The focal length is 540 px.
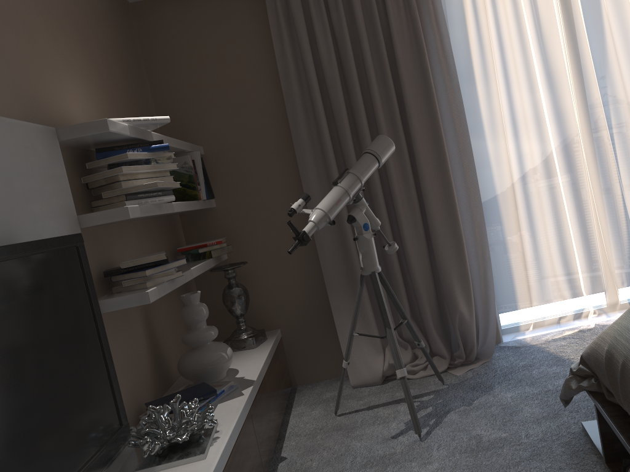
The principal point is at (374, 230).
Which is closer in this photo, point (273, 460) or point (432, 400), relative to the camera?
point (273, 460)

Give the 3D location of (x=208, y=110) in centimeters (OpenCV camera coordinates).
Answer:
(-100, -73, 329)

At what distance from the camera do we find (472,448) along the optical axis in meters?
2.26

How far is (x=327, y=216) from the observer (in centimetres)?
248

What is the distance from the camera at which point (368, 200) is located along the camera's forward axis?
329cm

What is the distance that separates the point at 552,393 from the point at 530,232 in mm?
1126

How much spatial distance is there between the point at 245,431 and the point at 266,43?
2.24m

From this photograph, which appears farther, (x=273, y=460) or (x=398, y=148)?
(x=398, y=148)

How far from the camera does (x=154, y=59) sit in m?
3.25

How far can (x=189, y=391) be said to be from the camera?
2.33 m

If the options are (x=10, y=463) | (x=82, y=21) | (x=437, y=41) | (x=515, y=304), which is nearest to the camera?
(x=10, y=463)

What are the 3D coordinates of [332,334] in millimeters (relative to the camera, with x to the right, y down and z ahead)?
(-267, 656, 3430)

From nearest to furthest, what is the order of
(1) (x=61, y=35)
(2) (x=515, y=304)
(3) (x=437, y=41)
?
1. (1) (x=61, y=35)
2. (3) (x=437, y=41)
3. (2) (x=515, y=304)

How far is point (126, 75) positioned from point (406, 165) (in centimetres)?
162

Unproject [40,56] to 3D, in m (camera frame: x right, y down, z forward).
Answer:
(-1.26, -0.66, 2.05)

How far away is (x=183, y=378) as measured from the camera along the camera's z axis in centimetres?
274

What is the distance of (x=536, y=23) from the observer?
332cm

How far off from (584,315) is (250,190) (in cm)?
223

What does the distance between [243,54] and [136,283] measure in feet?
5.61

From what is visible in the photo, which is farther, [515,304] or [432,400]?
[515,304]

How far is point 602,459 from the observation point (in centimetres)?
198

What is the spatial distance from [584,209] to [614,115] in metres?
0.62

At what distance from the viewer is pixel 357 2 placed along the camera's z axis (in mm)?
3160
